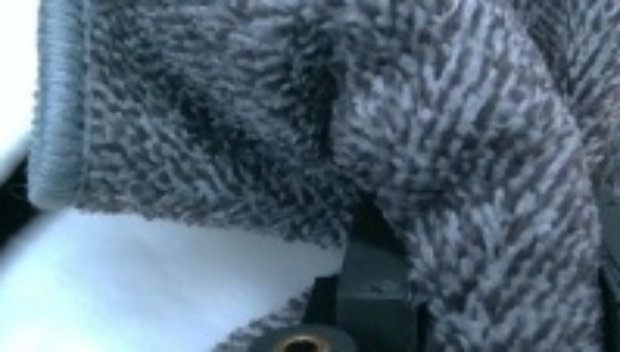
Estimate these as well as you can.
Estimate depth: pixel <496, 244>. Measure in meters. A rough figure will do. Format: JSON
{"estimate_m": 0.07}
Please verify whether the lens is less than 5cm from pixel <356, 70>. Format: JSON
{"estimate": false}
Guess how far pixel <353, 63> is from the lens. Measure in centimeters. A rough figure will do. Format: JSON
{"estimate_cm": 8}
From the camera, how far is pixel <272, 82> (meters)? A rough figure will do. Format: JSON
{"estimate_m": 0.08}
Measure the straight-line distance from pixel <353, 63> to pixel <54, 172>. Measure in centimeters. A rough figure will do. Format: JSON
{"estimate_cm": 4}
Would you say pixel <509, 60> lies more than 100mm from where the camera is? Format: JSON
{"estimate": false}
